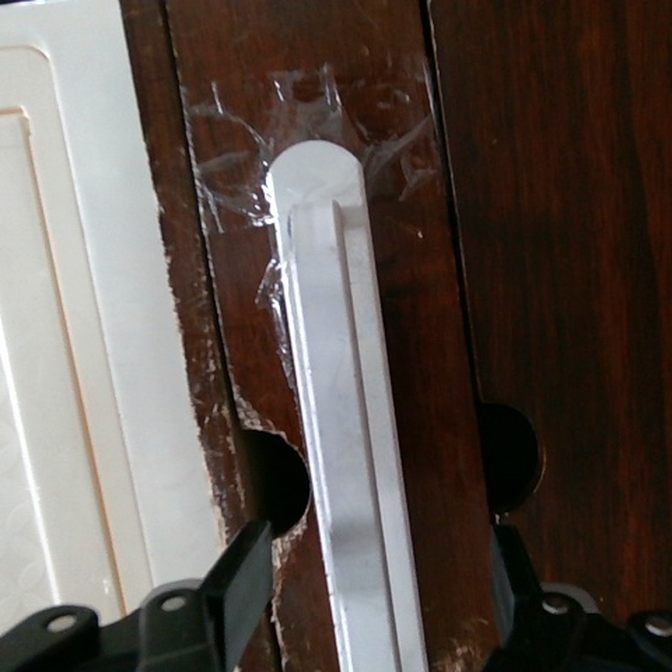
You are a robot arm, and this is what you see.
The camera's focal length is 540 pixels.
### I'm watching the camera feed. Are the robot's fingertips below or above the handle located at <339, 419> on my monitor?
below

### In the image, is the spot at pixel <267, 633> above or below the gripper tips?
below

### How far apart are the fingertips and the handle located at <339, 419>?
roughly 31mm

